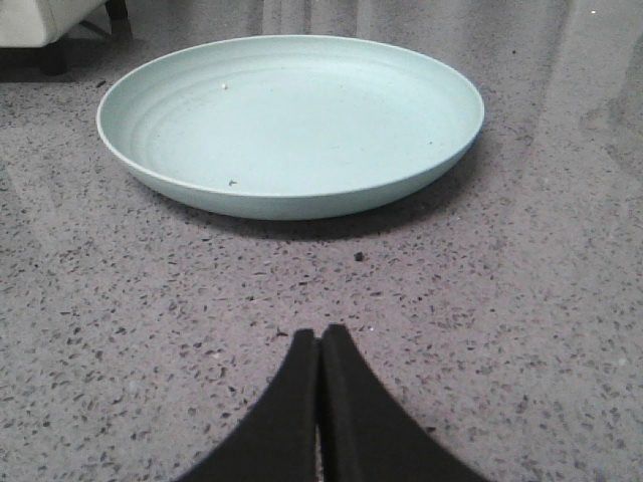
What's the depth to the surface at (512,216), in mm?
227
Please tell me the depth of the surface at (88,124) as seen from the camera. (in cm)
29.8
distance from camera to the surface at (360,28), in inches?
18.0
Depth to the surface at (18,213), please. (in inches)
8.9
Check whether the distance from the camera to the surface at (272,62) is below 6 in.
no
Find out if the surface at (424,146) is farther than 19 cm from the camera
yes
